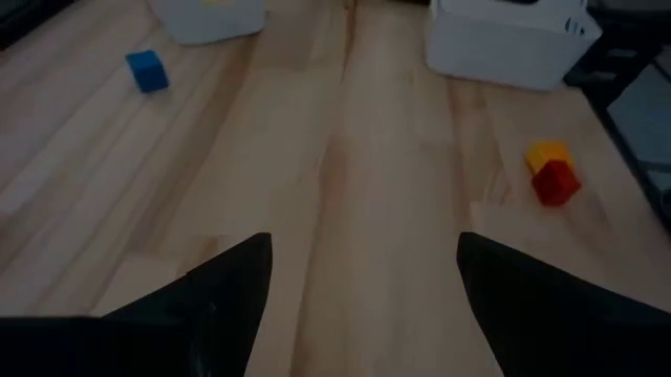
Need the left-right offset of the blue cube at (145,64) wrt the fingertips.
My estimate is 8 in to the left.
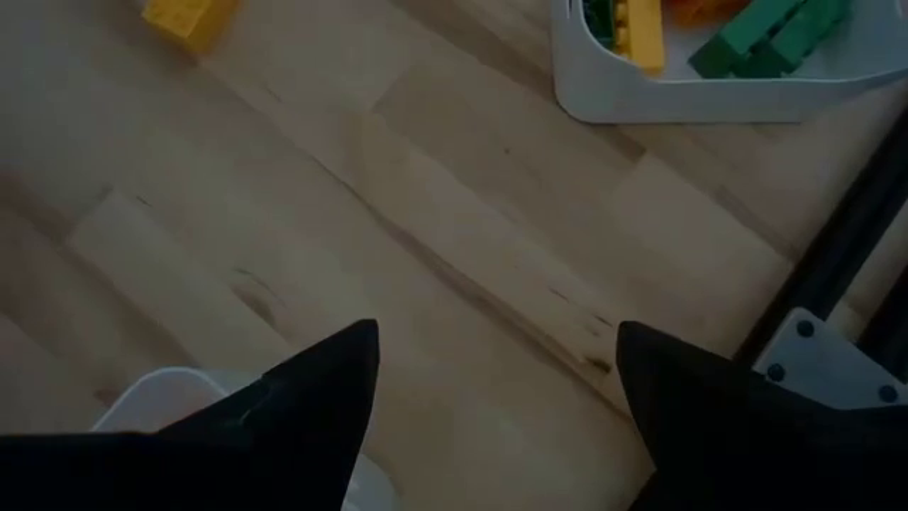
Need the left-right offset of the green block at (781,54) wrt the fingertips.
My estimate is 7 in to the right.
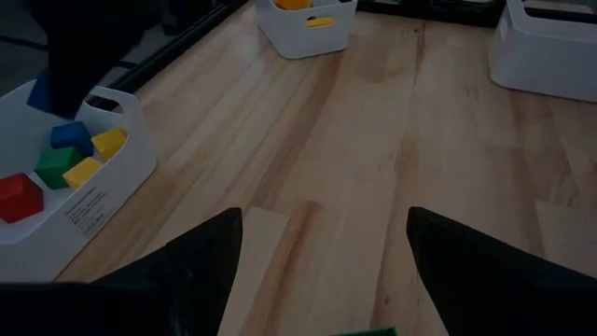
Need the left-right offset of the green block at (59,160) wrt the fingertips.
My estimate is 10 in to the left.
